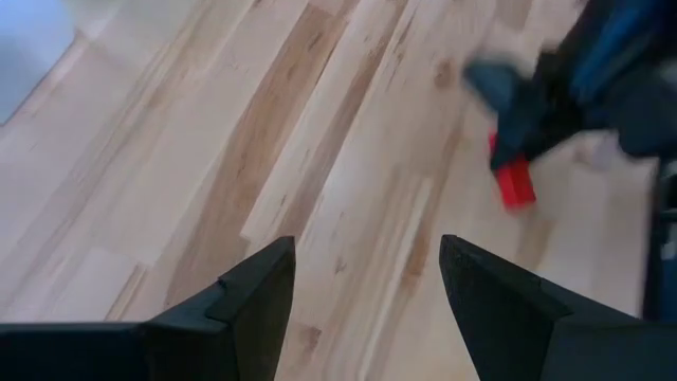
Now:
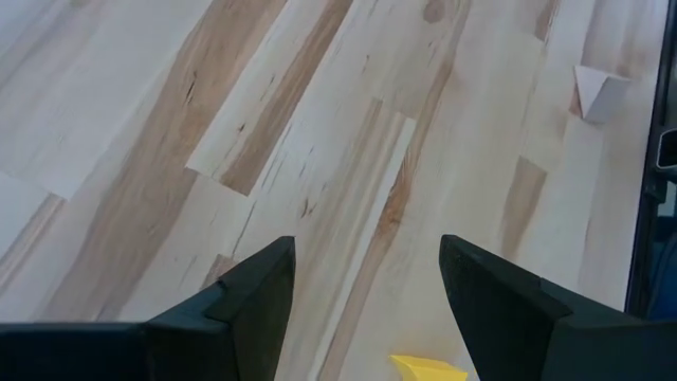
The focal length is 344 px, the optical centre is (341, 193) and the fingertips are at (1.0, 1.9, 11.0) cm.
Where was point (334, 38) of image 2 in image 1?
[357, 114]
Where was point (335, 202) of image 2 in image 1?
[364, 259]
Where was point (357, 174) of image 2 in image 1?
[381, 233]
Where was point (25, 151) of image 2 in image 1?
[118, 231]
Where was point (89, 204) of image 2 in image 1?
[166, 272]
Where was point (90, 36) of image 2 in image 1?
[162, 132]
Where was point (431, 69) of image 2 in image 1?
[443, 133]
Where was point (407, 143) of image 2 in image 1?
[425, 201]
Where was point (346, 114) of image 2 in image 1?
[370, 181]
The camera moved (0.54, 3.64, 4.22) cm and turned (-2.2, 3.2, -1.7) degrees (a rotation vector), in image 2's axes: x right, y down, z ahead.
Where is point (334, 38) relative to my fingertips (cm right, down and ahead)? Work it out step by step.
Same point in image 1: (357, 114)
Lens distortion: small
Without the rotation = (357, 114) rotated by (2.2, -3.2, 1.7) degrees = (340, 100)
Shift in y = 100 − 38 = 62 px
Pixels from centre = 100 − 193 = -93 px
Depth = (focal length × move down − pixels from centre × move ahead) / shift = (344 × 3.64 − (-93) × 4.22) / 62 = (1252.16 − (-392.46)) / 62 = 1644.62 / 62 = 26.5 cm
Right of the camera = (x − centre x) × depth / focal length = (334 − 341) × 26.5 / 344 = -0.5 cm
Down from the camera = (y − centre y) × depth / focal length = (38 − 193) × 26.5 / 344 = -11.9 cm
Offset = (right, down, depth) − fingertips = (-0.5, -11.9, 26.5) − (1.0, 1.9, 11.0) = (-1.5, -13.8, 15.5) cm
Between the fingers? no
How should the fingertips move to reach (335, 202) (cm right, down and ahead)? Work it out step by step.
Same point in image 1: (364, 259)
Lens distortion: small
Without the rotation = (364, 259) rotated by (2.2, -3.2, 1.7) degrees = (343, 246)
Shift in y = 246 − 202 = 44 px
Pixels from centre = 246 − 193 = 53 px
Depth = (focal length × move down − pixels from centre × move ahead) / shift = (344 × 3.64 − 53 × 4.22) / 44 = (1252.16 − 223.66) / 44 = 1028.5 / 44 = 23.4 cm
Right of the camera = (x − centre x) × depth / focal length = (335 − 341) × 23.4 / 344 = -0.4 cm
Down from the camera = (y − centre y) × depth / focal length = (202 − 193) × 23.4 / 344 = 0.6 cm
Offset = (right, down, depth) − fingertips = (-0.4, 0.6, 23.4) − (1.0, 1.9, 11.0) = (-1.4, -1.3, 12.4) cm
Between the fingers? no
